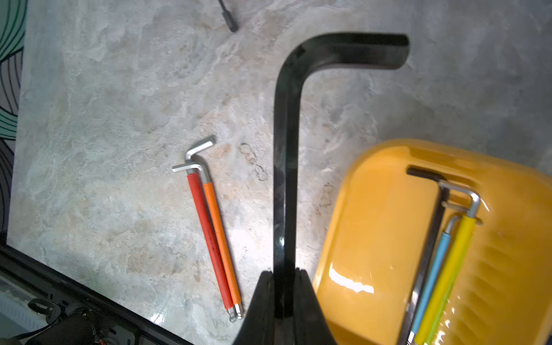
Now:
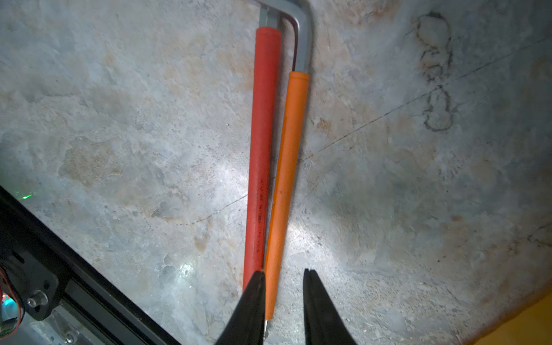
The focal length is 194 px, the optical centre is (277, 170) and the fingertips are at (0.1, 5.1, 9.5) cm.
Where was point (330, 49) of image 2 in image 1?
[216, 169]
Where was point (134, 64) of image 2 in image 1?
[149, 205]
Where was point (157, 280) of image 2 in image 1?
[183, 311]
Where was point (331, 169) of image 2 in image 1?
[236, 213]
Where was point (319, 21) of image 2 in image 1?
[208, 161]
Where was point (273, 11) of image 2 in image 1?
[190, 168]
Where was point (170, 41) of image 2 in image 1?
[160, 190]
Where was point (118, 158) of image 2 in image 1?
[150, 250]
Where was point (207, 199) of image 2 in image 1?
[193, 252]
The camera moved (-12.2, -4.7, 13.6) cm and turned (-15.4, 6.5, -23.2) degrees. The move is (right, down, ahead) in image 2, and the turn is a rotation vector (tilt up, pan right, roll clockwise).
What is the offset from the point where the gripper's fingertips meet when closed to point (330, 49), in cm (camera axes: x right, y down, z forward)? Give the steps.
Match in image 1: (216, 169)
Lens distortion: small
Corrected for the turn = (216, 169) rotated by (15.4, -6.5, 23.2) degrees = (204, 84)
Shift in x = 204 - 330 = -126 px
Pixels from centre = 204 - 277 = -73 px
Depth = (focal length × move right - pixels from centre × move ahead) / shift = (194 × (-12.2) - (-73) × 13.6) / (-126) = (-2366.8 - (-992.8)) / (-126) = -1374 / (-126) = 10.9 cm
Right of the camera ≈ 3.0 cm
Down from the camera ≈ -6.3 cm
From the fingertips = (right, down, depth) - fingertips = (3.0, -6.3, 10.9) - (0.1, 5.1, 9.5) = (2.9, -11.4, 1.4) cm
Is that point where the fingertips would close? no
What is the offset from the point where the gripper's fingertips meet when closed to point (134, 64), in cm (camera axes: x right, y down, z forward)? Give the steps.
Match in image 1: (149, 205)
Lens distortion: small, but non-square pixels can throw off triangulation
Depth ≈ 12.9 cm
Right of the camera ≈ -9.5 cm
Down from the camera ≈ -6.6 cm
From the fingertips = (right, down, depth) - fingertips = (-9.5, -6.6, 12.9) - (0.1, 5.1, 9.5) = (-9.6, -11.7, 3.4) cm
Is that point where the fingertips would close? no
